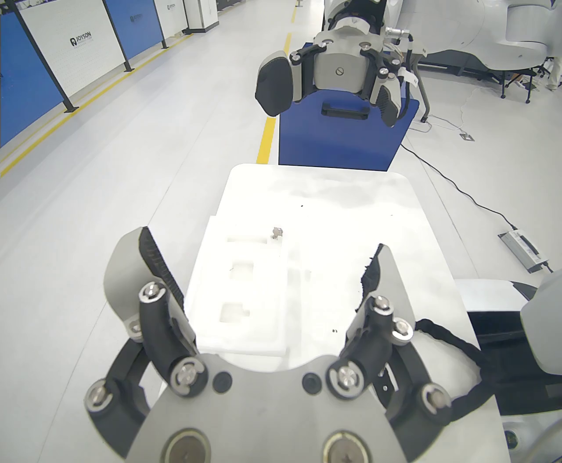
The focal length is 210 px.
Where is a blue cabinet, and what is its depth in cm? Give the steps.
Location: (342, 135)
Endpoints: (279, 125), (405, 133)
Span in the image = √((405 − 279)² + (133 − 125)²) = 126 px
Real span ≈ 40.2 cm
Distance from the camera = focal length × real span ÷ span in the image = 210 × 40.2 ÷ 126 = 67.0 cm
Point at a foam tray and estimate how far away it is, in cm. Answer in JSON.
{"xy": [245, 306], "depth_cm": 41.0}
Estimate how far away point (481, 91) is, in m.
2.794
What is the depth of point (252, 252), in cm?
48.6
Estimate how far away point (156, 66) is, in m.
3.342
